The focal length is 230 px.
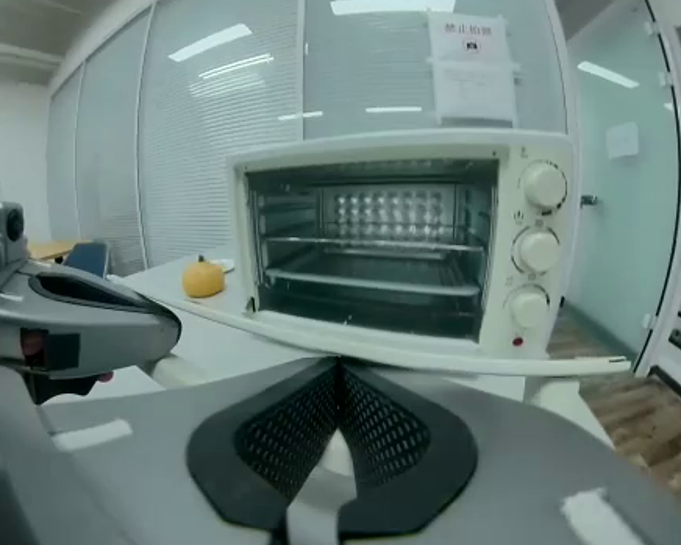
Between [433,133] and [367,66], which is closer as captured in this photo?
[433,133]

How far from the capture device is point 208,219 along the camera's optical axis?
103.9cm

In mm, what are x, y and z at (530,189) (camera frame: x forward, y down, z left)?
(178, -74, -180)

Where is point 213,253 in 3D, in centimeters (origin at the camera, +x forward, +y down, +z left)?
(84.7, -6.6, 49.4)

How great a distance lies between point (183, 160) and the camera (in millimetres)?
973

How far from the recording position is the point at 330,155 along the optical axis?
0.24 metres

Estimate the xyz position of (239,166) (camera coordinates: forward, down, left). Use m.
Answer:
(0.284, -0.142, 0.137)

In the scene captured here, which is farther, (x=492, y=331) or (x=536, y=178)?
(x=492, y=331)

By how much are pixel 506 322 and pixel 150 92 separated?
1783 mm

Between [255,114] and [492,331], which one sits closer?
[492,331]

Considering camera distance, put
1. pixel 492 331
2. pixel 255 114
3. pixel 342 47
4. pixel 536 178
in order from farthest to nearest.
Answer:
pixel 255 114
pixel 342 47
pixel 492 331
pixel 536 178

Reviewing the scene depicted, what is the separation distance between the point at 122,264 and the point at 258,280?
5.619 ft

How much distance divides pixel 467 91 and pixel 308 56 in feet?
2.09

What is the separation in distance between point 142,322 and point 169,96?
57.55 inches

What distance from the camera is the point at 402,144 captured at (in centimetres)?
21.0

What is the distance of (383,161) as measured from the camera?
0.785 ft

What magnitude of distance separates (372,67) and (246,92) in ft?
1.81

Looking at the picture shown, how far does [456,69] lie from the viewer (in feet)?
2.02

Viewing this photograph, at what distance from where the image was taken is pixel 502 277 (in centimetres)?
22.0

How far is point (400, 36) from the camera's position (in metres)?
0.62

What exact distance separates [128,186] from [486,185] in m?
1.77

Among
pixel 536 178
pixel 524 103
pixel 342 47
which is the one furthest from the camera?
pixel 342 47

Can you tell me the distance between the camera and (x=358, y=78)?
715mm
